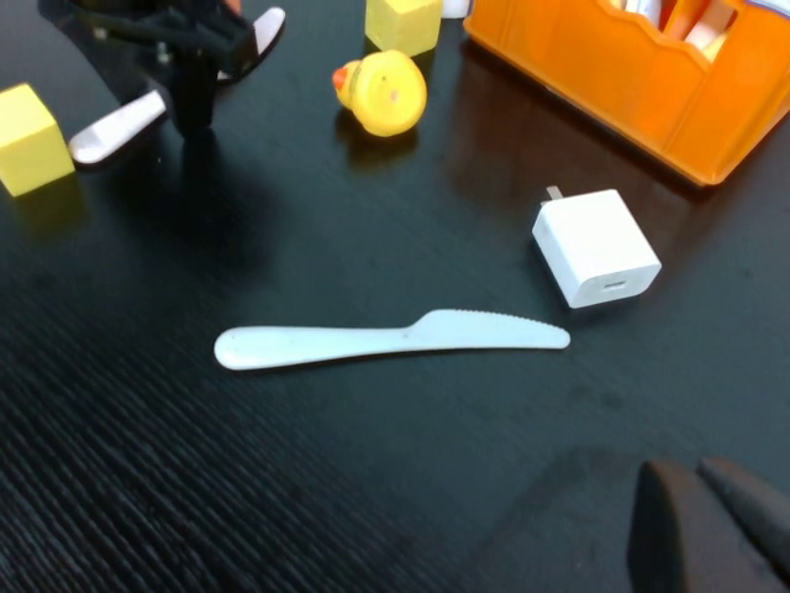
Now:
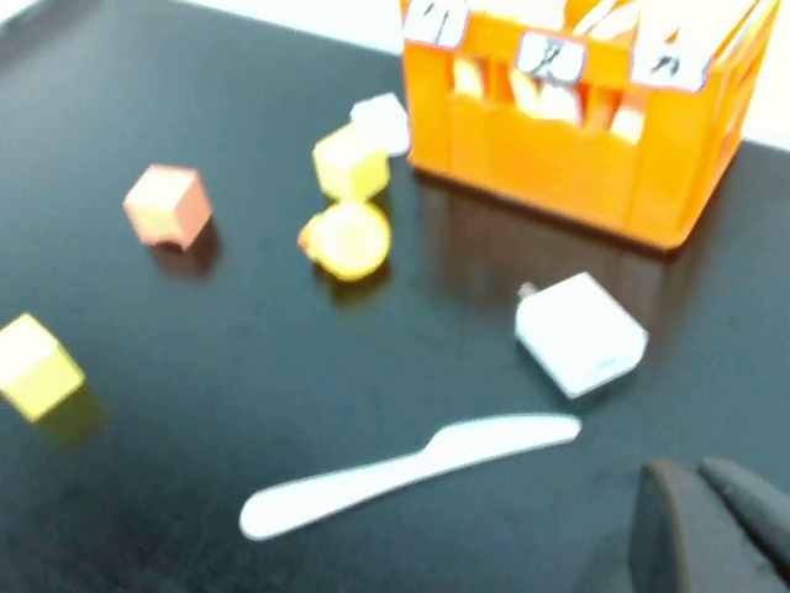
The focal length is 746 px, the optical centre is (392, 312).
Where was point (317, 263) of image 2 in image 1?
[345, 110]
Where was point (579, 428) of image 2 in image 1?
[568, 341]
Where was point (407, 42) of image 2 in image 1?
out of view
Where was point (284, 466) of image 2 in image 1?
[268, 307]
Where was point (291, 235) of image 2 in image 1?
[321, 76]
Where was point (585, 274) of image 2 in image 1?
[614, 192]
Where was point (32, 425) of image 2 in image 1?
[12, 201]
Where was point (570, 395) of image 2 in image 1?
[570, 304]
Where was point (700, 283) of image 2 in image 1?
[724, 229]
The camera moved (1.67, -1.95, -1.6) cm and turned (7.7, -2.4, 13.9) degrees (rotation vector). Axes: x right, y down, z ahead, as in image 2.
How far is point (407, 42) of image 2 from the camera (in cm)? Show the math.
Same point in image 1: out of view, so can't triangulate
Estimated depth ≈ 46.9 cm
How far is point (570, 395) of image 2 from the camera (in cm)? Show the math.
Same point in image 1: (570, 304)
Lens distortion: small
Without the rotation = (570, 304) rotated by (-7.7, 2.4, -13.9) degrees = (609, 357)
Disparity in x = 609 − 570 = 39 px
Pixels from centre = 609 − 392 = 217 px
Depth = (focal length × move right − pixels from centre × move ahead) / disparity = (746 × 1.67 − 217 × (-1.6)) / 39 = (1245.82 − (-347.2)) / 39 = 1593.02 / 39 = 40.8 cm
